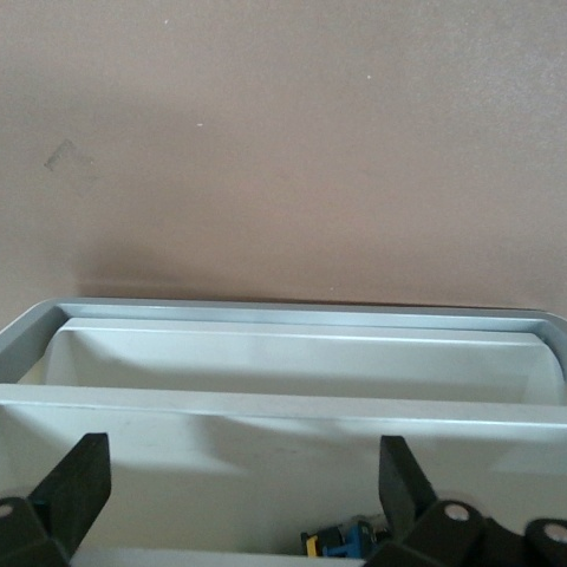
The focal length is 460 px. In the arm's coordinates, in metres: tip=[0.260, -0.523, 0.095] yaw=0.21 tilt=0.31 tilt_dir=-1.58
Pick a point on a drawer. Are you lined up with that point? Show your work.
Drawer: at (294, 455)
Spot straight below the gripper: (249, 439)
Error right in the image: about 0.017 m
Error up in the image: about -0.008 m
Image right, in the arm's axes = (cos(yaw), sin(yaw)) = (cos(0.21), sin(0.21)) = (0.978, 0.208)
Image up, in the arm's axes = (-sin(yaw), cos(yaw)) = (-0.208, 0.978)
Move = error right * image right + error up * image up = 0.017 * (0.978, 0.208) + (-0.008) * (-0.208, 0.978) = (0.018, -0.004) m
Target = tip + move = (0.260, -0.523) + (0.018, -0.004) = (0.278, -0.527) m
Distance to move = sqrt(0.018^2 + (-0.004)^2) = 0.018 m
Lined up (within 0.02 m)? 0.018 < 0.02, so yes
